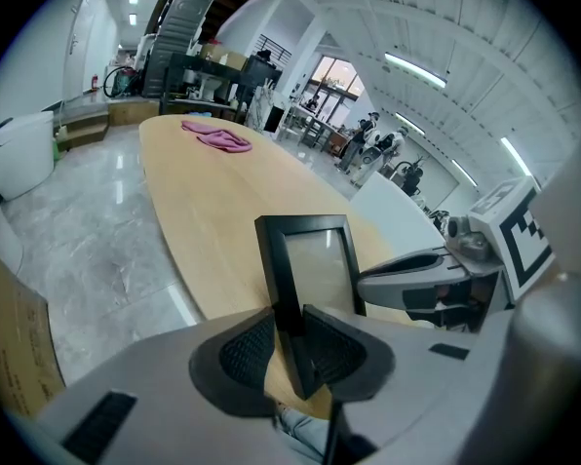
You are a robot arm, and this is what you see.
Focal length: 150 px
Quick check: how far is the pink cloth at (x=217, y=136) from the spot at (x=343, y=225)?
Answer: 15.6 inches
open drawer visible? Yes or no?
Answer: no
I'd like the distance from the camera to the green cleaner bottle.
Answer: This photo doesn't show any green cleaner bottle.
